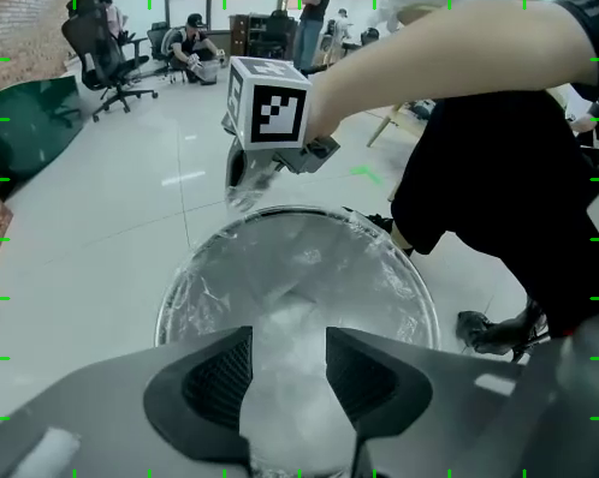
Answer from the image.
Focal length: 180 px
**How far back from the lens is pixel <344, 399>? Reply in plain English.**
2.9 inches, roughly.

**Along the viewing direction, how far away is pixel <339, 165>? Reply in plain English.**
About 34.0 inches.

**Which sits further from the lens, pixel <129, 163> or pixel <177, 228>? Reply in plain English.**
It's pixel <129, 163>.

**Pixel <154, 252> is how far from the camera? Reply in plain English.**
Approximately 17.1 inches.

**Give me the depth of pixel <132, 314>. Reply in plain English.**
Estimated at 13.0 inches.

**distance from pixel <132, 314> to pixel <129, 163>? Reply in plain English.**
My estimate is 29.9 inches.

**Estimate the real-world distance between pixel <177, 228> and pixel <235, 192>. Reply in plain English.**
Around 15.2 inches.

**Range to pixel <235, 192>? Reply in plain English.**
It's 9.5 inches away.

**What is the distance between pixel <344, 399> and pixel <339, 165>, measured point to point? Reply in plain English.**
About 36.5 inches.

